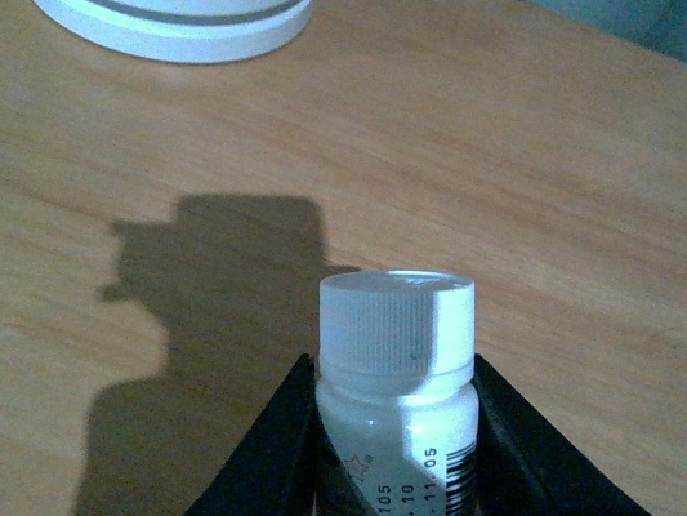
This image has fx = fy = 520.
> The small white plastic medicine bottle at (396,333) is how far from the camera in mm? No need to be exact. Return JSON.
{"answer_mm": 77}
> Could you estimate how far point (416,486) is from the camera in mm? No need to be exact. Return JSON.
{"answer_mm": 76}
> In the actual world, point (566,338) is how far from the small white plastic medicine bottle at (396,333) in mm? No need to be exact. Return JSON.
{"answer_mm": 130}
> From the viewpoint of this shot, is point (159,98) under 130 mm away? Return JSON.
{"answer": false}
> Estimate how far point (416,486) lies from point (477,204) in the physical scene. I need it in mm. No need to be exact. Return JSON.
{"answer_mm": 154}
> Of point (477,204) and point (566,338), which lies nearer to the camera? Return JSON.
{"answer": "point (566,338)"}
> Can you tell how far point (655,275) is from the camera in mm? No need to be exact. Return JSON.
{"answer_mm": 213}
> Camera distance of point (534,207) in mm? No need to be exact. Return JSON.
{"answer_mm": 218}
